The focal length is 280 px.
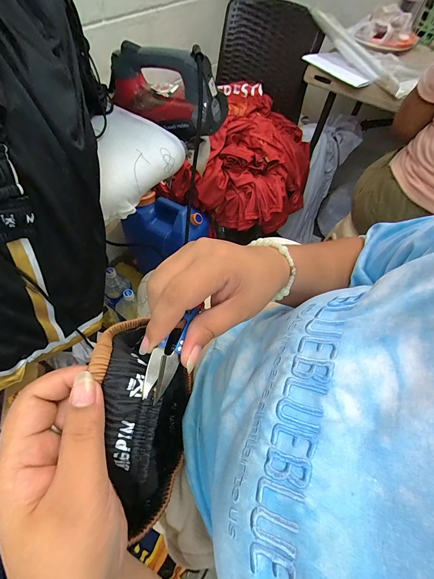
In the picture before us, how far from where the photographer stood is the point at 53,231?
36.8 centimetres

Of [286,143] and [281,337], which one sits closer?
[281,337]

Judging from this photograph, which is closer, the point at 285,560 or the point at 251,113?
the point at 285,560

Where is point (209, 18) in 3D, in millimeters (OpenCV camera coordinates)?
(-27, -917, 967)

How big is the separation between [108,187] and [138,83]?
298 millimetres

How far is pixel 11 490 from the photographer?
126 mm

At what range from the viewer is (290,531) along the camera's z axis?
142mm

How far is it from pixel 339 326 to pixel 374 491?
9.3 centimetres

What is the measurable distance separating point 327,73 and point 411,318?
962 mm

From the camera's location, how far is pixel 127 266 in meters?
1.274

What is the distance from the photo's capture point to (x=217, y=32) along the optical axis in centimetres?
100.3

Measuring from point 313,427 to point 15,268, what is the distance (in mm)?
382

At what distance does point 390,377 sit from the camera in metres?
0.172

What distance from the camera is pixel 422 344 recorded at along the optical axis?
174 mm

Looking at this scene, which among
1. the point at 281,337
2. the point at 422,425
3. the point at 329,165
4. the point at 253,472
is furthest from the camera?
the point at 329,165

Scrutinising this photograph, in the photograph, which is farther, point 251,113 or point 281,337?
point 251,113

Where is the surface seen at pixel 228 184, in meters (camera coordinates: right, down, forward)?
(0.036, -0.338, 0.916)

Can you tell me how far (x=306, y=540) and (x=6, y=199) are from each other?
1.289 feet

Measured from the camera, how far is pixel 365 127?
1.116m

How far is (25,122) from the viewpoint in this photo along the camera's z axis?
0.312 meters

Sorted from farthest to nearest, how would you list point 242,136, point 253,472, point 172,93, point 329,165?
point 329,165, point 242,136, point 172,93, point 253,472

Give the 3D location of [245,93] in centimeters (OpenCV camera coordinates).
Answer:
(10.3, -72.6, 105.7)

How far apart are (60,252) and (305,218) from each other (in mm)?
1189
